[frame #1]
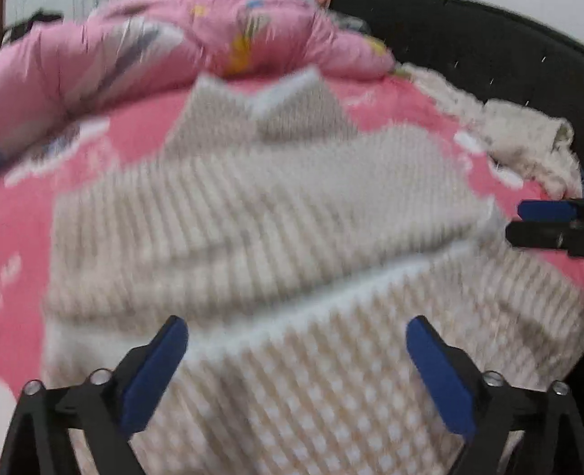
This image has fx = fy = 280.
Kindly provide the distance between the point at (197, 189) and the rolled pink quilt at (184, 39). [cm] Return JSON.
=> {"estimate_cm": 54.3}
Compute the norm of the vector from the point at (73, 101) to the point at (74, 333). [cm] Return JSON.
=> {"estimate_cm": 61.6}
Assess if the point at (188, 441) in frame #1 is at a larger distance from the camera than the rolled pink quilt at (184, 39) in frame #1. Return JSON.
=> {"estimate": false}
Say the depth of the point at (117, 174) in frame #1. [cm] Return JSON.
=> {"estimate_cm": 20.6}
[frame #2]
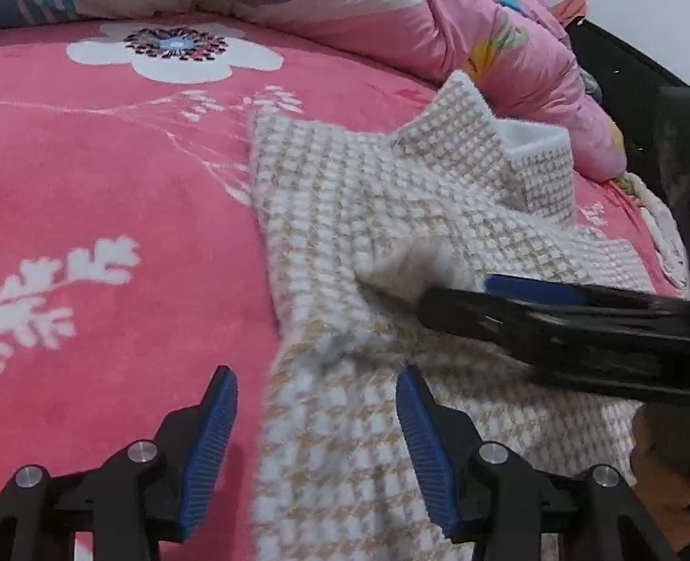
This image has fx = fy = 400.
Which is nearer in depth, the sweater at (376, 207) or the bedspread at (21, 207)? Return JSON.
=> {"estimate": "bedspread"}
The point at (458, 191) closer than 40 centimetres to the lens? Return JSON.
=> {"estimate": true}
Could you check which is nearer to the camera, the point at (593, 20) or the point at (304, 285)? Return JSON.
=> {"estimate": "point at (304, 285)"}
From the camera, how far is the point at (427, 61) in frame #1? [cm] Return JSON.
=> {"estimate_cm": 78.0}
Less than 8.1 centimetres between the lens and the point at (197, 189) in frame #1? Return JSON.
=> {"estimate": false}
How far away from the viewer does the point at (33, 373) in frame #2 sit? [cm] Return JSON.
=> {"estimate_cm": 11.5}
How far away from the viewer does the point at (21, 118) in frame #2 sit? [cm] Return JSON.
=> {"estimate_cm": 19.7}
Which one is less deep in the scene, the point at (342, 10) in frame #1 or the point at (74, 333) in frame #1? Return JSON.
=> {"estimate": "point at (74, 333) in frame #1"}
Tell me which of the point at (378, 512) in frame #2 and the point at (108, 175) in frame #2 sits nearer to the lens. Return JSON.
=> {"estimate": "point at (378, 512) in frame #2"}
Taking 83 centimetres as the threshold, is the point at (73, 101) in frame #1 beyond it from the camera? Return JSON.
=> {"estimate": false}
